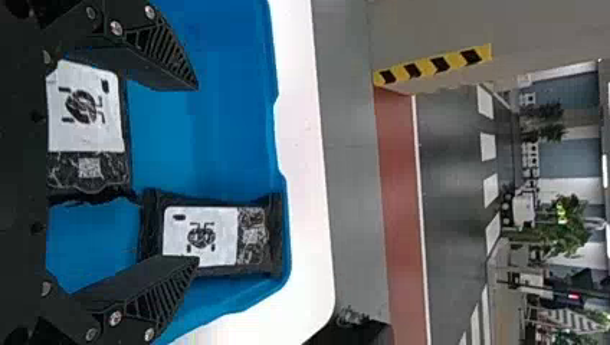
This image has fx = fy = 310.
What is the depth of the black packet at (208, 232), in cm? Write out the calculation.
Physical size: about 13.5 cm
Edges: (140, 230), (283, 236)
Size in pixels = sqrt((283 - 140)^2 + (236 - 230)^2) = 143 px
Depth = focal length * physical size / size in pixels = 310 * 13.5 / 143 = 29.3 cm
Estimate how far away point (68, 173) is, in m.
0.215
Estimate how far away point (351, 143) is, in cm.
206.1
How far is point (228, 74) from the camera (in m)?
0.349
